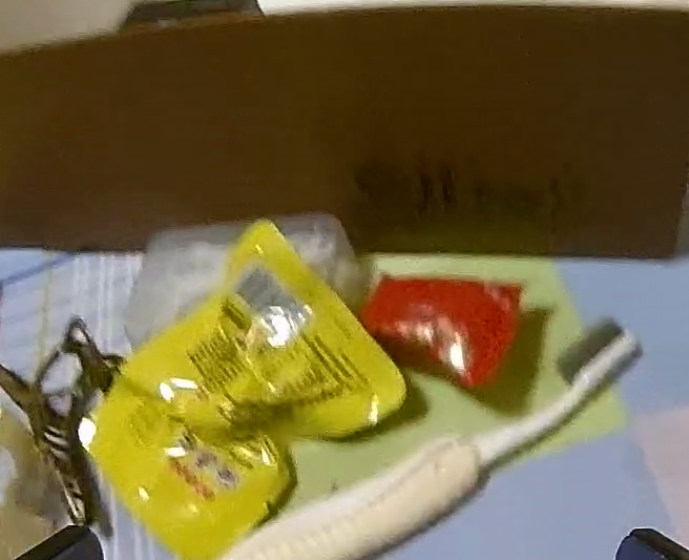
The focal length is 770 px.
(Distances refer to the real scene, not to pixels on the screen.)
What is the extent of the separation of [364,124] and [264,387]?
9.9 cm

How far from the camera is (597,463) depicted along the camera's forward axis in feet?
0.824

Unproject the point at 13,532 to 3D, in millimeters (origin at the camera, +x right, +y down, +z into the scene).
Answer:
(-125, 93, 266)

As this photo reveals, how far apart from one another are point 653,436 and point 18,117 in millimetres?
278

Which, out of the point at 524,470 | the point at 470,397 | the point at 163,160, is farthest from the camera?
the point at 163,160

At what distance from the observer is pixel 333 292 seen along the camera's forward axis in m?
0.303

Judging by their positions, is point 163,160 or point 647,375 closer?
point 647,375

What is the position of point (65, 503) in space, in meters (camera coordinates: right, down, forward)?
(-0.107, 0.084, 0.279)

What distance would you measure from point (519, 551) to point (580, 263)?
123 mm

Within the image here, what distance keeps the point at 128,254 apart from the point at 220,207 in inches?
2.85

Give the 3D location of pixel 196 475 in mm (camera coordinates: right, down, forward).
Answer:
(-51, 67, 263)

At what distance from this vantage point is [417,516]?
0.246 m

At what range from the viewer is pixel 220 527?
257mm

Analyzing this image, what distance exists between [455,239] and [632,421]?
10.3 centimetres

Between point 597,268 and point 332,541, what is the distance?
0.152m

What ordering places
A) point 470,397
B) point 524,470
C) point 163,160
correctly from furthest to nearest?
1. point 163,160
2. point 470,397
3. point 524,470

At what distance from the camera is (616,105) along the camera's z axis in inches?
9.59

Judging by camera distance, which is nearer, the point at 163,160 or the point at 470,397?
the point at 470,397

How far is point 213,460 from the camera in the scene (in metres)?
0.266

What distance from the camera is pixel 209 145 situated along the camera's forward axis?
0.984 ft

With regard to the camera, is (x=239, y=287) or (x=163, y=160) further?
(x=163, y=160)

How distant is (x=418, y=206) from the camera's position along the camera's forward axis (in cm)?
30.4

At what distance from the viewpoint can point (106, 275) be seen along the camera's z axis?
1.215 ft
